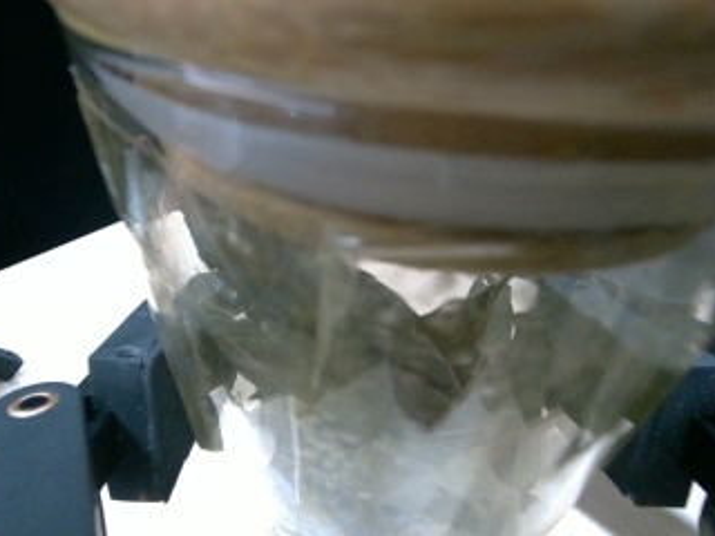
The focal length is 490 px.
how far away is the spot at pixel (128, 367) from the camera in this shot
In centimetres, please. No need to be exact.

7

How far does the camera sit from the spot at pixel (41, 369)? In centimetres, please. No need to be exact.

38

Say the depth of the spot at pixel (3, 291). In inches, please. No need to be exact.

18

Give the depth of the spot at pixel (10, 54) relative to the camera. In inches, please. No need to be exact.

38

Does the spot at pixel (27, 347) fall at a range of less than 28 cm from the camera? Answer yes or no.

No

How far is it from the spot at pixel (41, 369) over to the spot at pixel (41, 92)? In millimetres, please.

929

